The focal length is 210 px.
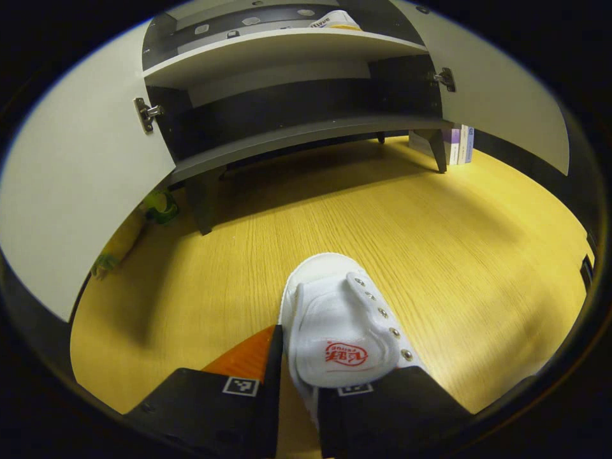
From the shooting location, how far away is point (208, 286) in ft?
0.70

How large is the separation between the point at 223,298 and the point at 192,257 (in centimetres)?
10.4

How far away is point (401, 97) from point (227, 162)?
0.39m

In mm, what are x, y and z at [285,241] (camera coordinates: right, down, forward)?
(-25, 17, 256)

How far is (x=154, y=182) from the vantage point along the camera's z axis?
0.17 metres

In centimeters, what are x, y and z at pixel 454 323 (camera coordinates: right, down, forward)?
(13.5, 9.4, 12.6)

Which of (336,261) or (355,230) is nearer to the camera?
(336,261)

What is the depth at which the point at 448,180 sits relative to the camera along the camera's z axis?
30.3 cm

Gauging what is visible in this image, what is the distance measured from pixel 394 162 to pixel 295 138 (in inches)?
10.38

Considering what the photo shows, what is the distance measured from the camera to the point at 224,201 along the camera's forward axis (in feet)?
1.25

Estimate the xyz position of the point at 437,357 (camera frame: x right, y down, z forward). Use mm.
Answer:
(110, 118, 107)

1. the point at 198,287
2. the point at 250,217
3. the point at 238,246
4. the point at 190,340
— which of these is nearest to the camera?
the point at 190,340

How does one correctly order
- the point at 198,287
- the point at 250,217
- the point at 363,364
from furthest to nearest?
the point at 250,217
the point at 198,287
the point at 363,364

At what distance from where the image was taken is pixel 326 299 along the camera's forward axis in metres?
0.15

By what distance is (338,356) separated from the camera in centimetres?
10.1

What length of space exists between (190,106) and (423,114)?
0.53m

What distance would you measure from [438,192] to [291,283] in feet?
0.93

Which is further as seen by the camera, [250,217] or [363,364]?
[250,217]

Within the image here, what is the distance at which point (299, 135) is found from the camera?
0.725 ft

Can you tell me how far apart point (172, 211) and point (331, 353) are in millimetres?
405

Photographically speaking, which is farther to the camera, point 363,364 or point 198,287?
point 198,287

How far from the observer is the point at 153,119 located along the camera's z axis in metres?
0.16

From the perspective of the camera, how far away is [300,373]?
9.1cm
